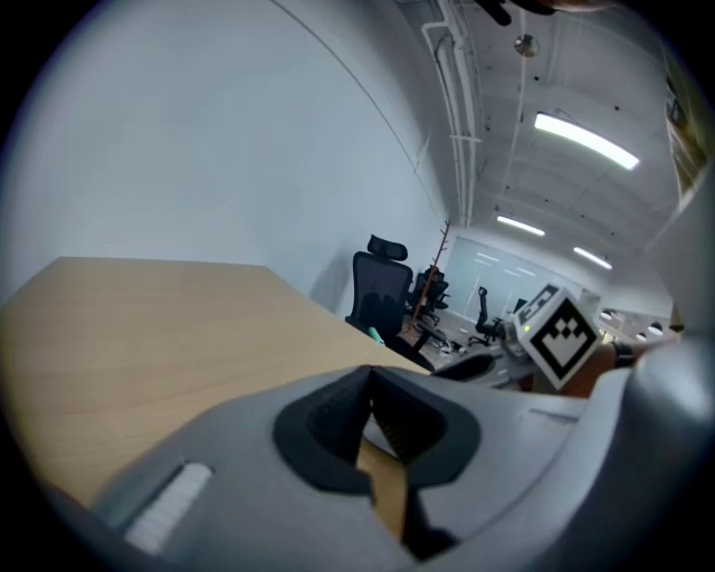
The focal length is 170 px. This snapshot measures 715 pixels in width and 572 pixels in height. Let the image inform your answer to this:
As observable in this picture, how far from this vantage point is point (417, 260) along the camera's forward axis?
9.247 feet

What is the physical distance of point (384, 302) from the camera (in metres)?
1.173

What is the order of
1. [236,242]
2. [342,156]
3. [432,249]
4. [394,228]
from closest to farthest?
[236,242] < [342,156] < [394,228] < [432,249]

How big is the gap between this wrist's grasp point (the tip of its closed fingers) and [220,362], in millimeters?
270

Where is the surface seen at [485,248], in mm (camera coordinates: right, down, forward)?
(3121, -910, 3658)

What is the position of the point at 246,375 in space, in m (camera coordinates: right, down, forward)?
(-0.181, 0.144, 0.215)

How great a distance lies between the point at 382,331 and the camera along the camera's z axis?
1.155 metres

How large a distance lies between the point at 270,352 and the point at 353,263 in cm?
86.1

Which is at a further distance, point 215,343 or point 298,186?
point 298,186

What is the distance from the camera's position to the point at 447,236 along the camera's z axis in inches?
163.56

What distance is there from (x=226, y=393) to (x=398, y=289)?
115.9 cm

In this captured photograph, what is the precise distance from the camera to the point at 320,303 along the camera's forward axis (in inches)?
51.82

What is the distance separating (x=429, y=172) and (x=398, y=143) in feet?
3.066

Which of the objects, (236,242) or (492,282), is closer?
(236,242)

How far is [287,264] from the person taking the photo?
95.6 cm

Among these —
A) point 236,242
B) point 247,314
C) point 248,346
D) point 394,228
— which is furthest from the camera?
point 394,228

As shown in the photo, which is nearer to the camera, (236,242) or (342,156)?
(236,242)

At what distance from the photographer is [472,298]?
385.5cm

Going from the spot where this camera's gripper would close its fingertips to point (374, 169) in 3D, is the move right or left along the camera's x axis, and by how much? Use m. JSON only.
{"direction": "right", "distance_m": 0.096}

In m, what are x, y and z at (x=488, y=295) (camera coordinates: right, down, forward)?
(3.166, 0.275, 3.624)

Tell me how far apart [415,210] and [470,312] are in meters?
3.263

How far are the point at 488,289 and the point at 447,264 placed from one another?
1249 mm

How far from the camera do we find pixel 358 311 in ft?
3.523

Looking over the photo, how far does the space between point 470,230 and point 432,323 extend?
2.775m

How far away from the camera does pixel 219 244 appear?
24.03 inches

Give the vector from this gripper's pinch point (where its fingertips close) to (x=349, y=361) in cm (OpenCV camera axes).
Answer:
(-3.6, 11.7, 24.3)

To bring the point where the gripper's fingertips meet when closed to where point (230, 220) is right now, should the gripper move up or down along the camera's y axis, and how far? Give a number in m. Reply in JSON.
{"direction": "up", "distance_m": 0.339}
